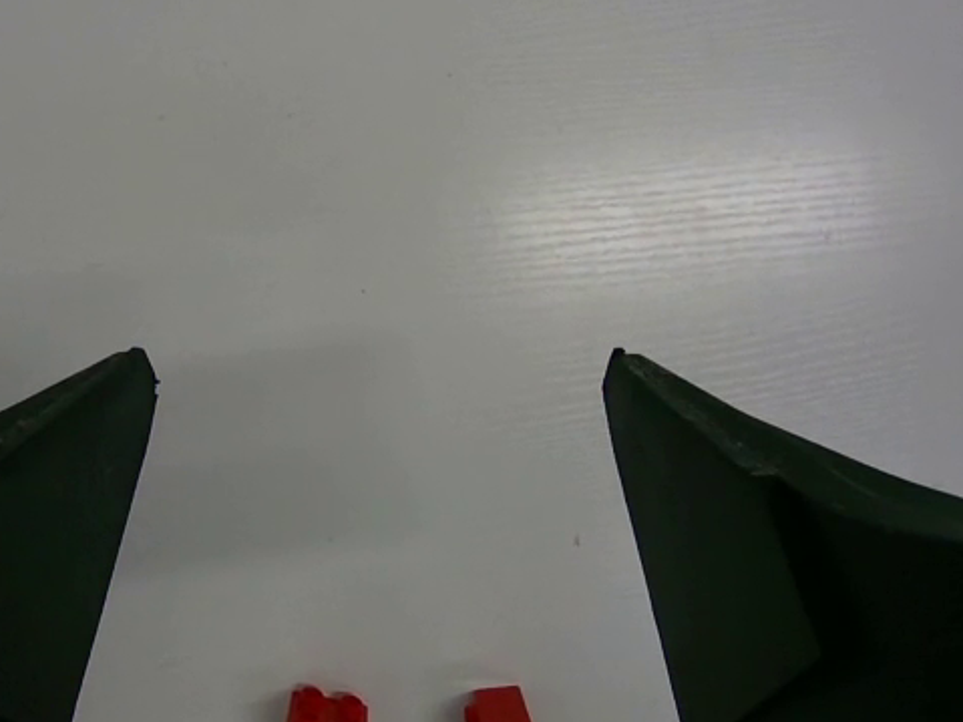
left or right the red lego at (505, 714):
right
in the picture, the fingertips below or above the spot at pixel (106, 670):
above
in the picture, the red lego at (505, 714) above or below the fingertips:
below
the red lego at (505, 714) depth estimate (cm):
30
